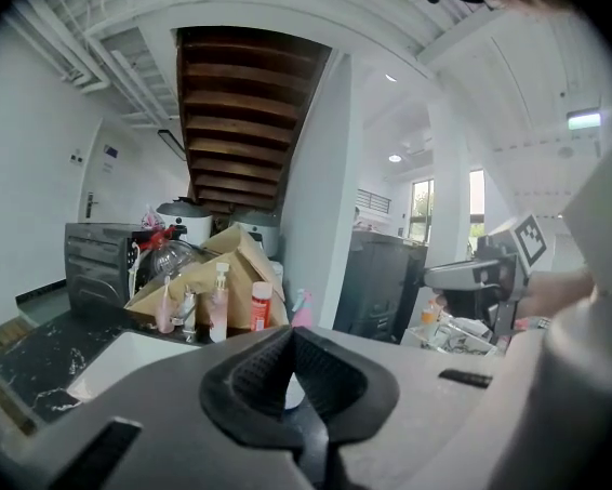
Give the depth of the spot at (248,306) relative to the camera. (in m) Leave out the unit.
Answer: 0.53
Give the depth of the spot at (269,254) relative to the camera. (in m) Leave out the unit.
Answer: 1.57
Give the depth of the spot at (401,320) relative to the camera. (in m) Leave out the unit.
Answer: 1.28
